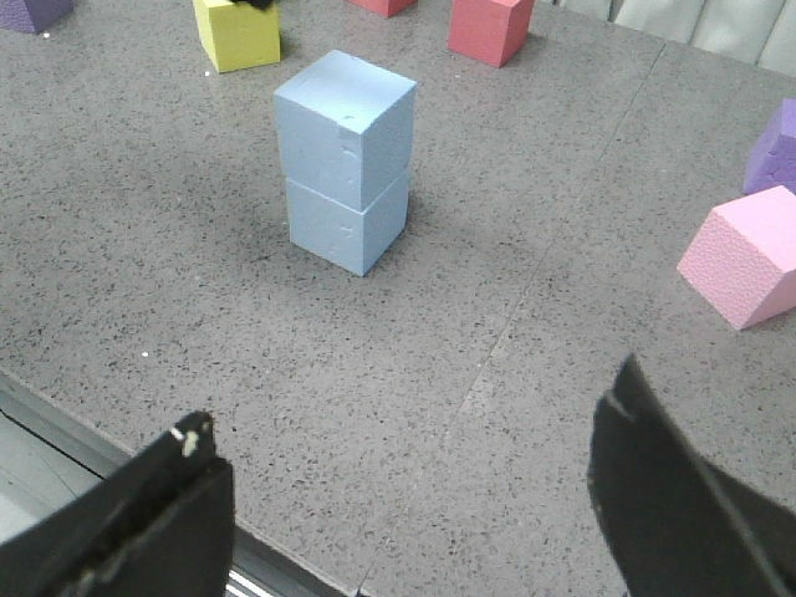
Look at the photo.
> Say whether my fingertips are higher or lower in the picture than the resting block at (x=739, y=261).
The fingertips are lower in the picture.
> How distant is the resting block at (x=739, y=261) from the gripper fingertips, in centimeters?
Around 35.0 centimeters to the resting block at (x=739, y=261).
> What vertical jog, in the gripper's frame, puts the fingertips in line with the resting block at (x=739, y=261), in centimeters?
Move the gripper 5.3 centimeters down.
